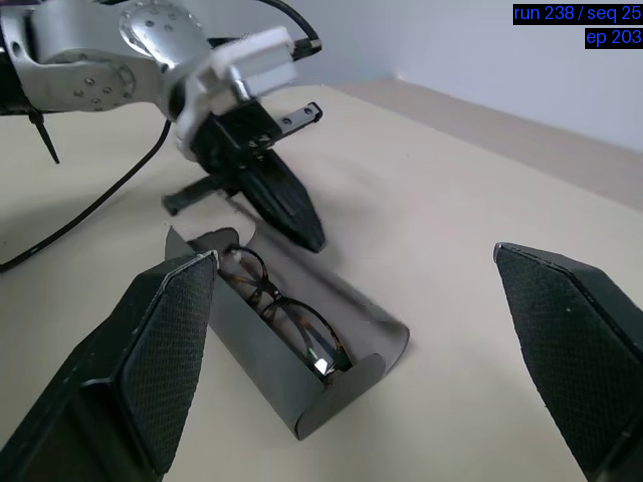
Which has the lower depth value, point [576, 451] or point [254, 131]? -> Point [576, 451]
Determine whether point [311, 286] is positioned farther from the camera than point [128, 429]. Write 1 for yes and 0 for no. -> 1
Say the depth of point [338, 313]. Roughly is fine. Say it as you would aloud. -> Twenty-five centimetres
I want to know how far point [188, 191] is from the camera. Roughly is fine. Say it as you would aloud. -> Twenty-seven centimetres
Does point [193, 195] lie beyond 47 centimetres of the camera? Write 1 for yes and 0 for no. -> 0
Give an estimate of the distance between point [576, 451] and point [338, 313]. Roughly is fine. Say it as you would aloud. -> Nineteen centimetres
